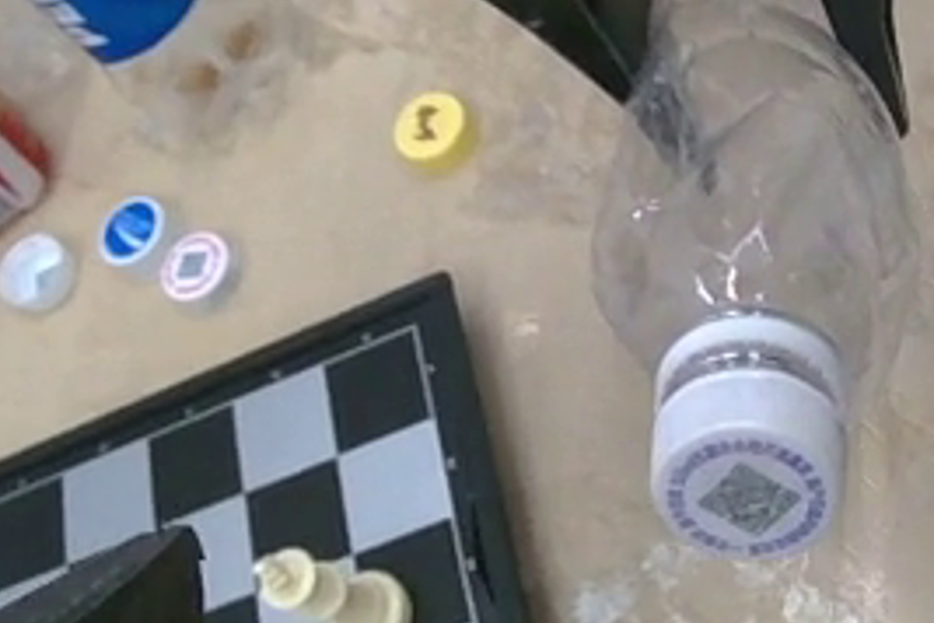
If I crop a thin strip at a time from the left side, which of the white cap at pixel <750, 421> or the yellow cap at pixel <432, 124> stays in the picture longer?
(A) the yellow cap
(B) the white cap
(B)

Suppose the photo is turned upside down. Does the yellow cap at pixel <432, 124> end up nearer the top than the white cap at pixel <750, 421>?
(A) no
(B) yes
(A)

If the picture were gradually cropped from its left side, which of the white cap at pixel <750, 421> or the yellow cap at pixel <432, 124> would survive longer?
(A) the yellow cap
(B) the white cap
(B)

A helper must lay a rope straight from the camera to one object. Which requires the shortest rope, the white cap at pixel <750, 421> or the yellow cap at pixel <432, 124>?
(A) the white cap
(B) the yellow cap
(A)

